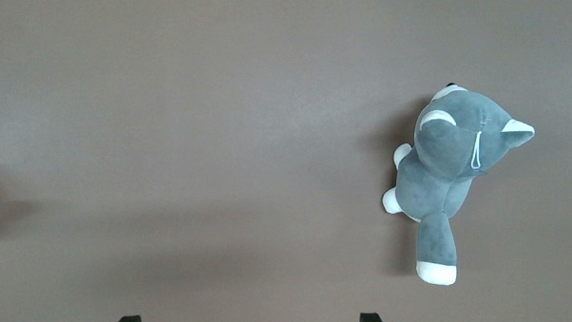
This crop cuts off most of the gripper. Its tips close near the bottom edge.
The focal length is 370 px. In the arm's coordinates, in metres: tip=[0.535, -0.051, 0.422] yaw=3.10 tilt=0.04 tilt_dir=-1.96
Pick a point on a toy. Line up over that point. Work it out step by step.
Toy: at (465, 132)
Where the gripper would land: (263, 202)
Gap right in the picture ≈ 0.247 m
Gap up in the picture ≈ 0.101 m
Picture right, in the arm's axes = (cos(yaw), sin(yaw)) = (cos(3.10), sin(3.10)) = (-0.999, 0.042)
Picture up, in the arm's axes = (-sin(yaw), cos(yaw)) = (-0.042, -0.999)
Move = gap right * picture right + gap up * picture up = 0.247 * (-0.999, 0.042) + 0.101 * (-0.042, -0.999) = (-0.251, -0.091) m
Goal = tip + move = (0.535, -0.051) + (-0.251, -0.091) = (0.284, -0.142) m
Length of the move = sqrt((-0.251)^2 + (-0.091)^2) = 0.267 m
Lined up before the move (within 0.02 m)? 0.267 >= 0.02, so no
